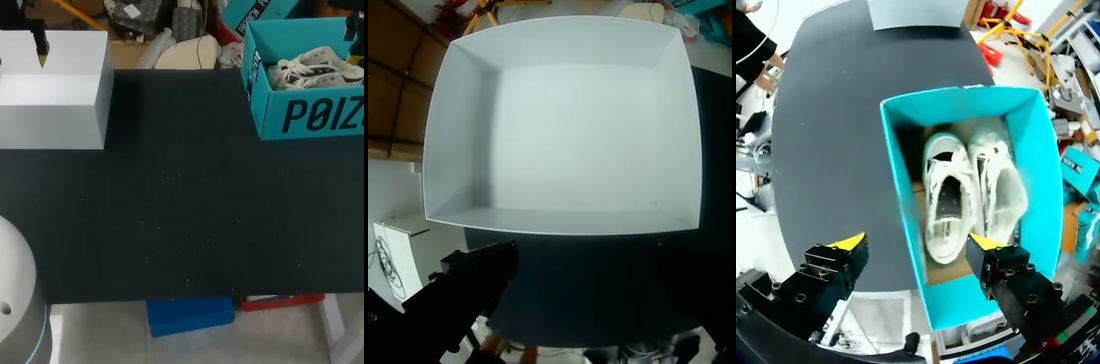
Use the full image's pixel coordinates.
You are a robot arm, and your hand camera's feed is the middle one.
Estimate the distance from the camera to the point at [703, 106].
11.3 inches.
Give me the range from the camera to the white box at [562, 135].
13.4 inches.
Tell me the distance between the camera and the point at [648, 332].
12.7 inches.
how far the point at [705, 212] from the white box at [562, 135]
13.0 inches.
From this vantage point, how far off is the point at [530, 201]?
14.1 inches.
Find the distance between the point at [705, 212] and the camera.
11.6 inches.
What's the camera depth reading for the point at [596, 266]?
13.4 inches.
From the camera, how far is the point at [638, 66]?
12.0 inches.
